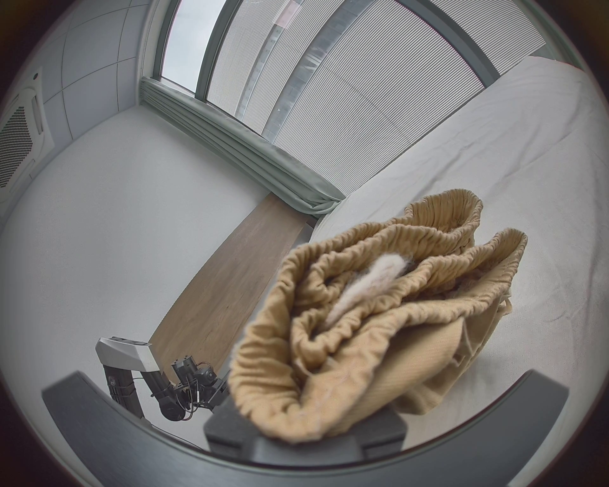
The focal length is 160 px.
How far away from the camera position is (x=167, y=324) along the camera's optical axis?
0.65 metres

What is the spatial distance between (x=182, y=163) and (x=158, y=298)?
103.4 centimetres

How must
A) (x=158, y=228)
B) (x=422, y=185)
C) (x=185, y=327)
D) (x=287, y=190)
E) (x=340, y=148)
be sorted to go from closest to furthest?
1. (x=422, y=185)
2. (x=185, y=327)
3. (x=158, y=228)
4. (x=340, y=148)
5. (x=287, y=190)

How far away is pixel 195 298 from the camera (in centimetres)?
77.4

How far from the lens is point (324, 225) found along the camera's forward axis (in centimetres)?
114.4

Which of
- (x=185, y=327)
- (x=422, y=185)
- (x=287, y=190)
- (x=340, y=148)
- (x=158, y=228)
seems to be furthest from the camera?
(x=287, y=190)

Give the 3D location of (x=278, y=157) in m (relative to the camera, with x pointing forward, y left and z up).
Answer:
(1.121, 0.189, 0.642)

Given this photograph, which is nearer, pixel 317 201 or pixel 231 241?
pixel 231 241

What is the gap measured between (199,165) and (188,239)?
0.67 meters

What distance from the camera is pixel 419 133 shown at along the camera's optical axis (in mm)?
742

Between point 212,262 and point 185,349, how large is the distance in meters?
0.51

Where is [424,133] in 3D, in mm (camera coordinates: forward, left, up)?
(724, -720, 660)

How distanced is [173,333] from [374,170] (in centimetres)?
156.0

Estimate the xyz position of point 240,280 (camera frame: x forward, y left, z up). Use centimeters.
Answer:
(93.8, 37.8, -22.0)

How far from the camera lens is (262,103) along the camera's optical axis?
3.114ft

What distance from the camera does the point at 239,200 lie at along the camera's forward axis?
118.7 centimetres

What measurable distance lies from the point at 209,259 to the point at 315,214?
830 millimetres

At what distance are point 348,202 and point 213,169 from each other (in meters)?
1.10

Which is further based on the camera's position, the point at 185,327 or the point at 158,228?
the point at 158,228

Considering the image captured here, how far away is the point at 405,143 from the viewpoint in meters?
0.82

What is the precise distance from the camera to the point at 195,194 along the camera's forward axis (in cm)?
102.7

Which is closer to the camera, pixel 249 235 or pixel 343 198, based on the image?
pixel 249 235

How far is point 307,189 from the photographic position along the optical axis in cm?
122.7
